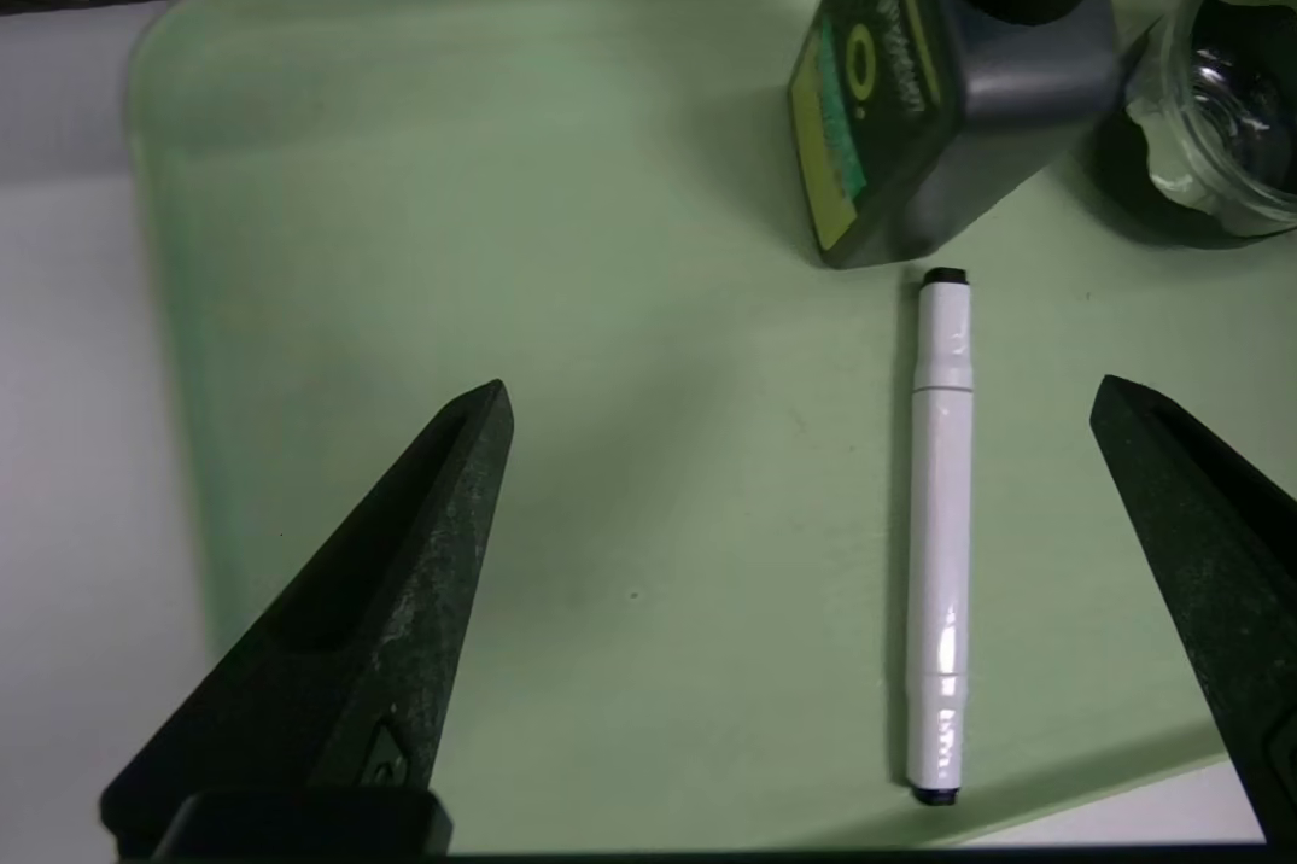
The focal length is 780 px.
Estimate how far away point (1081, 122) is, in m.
0.150
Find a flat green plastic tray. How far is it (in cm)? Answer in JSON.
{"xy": [455, 298], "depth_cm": 21.8}
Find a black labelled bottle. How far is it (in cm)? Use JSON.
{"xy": [927, 117], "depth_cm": 15.3}
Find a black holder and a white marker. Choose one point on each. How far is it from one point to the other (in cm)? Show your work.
Black holder: pixel (1283, 109), depth: about 24.3 cm
White marker: pixel (941, 540), depth: about 21.8 cm
Gap across the image: about 17.5 cm
Depth gap = 24.3 - 21.8 = 2.5 cm
Straight-line distance = sqrt(gap across the image^2 + depth gap^2) = sqrt(17.5^2 + 2.5^2) = 17.7 cm
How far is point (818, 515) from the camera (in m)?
0.227
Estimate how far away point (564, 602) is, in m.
0.214
